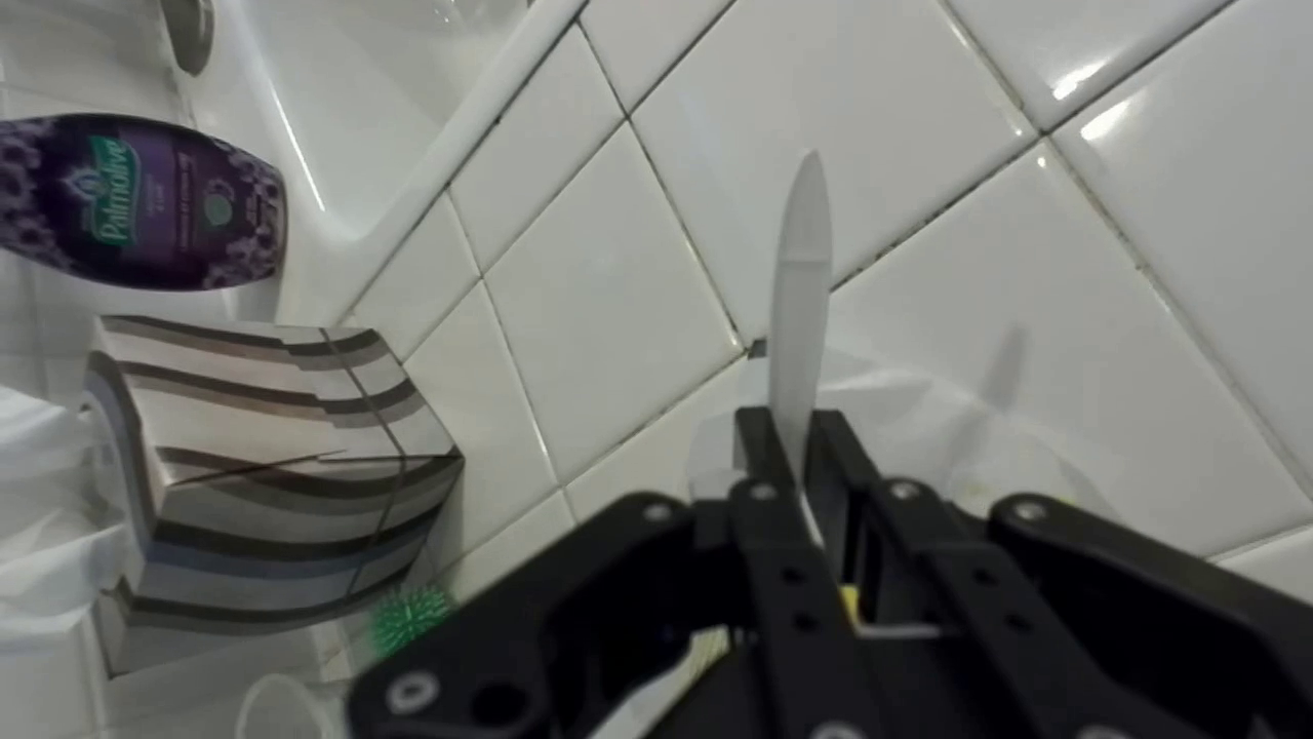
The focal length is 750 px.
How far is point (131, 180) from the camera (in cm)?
43.6
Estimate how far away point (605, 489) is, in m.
0.314
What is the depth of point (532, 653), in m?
0.090
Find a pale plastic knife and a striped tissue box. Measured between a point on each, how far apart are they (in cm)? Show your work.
Pale plastic knife: pixel (803, 277), depth ≈ 16.3 cm
Striped tissue box: pixel (278, 482), depth ≈ 30.9 cm
Difference across the image ≈ 19.9 cm
Depth difference = 30.9 - 16.3 = 14.6 cm
Straight-line distance = √(difference across the image² + depth difference²) = √(19.9² + 14.6²) = 24.7 cm
